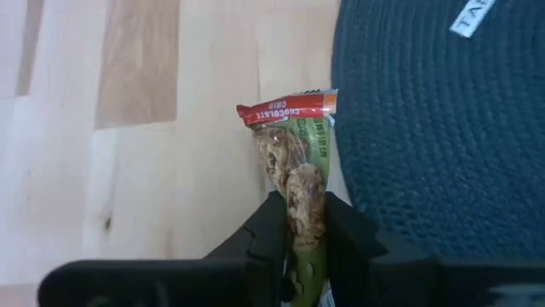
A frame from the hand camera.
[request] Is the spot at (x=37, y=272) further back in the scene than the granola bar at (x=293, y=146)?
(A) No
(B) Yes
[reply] B
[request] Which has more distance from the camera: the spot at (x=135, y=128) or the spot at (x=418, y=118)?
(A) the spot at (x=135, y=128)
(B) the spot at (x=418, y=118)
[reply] A
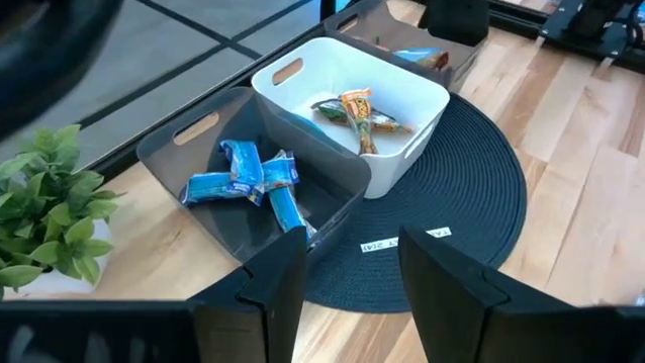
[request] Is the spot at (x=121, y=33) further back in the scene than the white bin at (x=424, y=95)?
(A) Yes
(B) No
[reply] A
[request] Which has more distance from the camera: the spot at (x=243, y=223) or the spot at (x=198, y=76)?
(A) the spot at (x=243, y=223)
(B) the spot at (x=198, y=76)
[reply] B
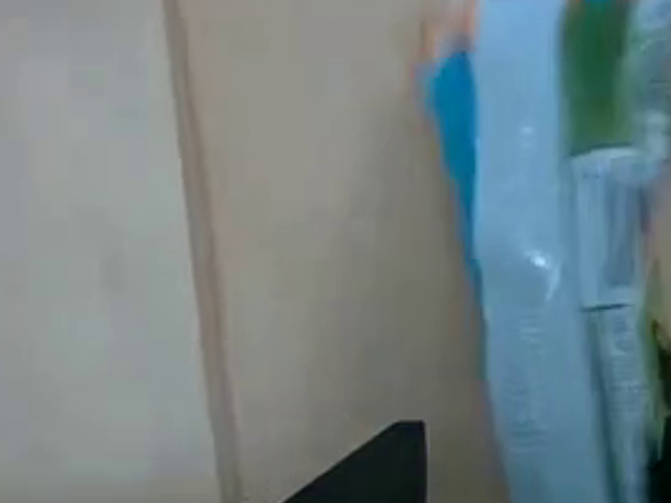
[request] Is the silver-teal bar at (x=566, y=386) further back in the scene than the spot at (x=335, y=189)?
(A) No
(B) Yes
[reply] A
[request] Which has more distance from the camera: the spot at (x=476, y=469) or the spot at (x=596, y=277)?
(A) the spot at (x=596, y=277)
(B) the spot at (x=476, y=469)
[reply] B
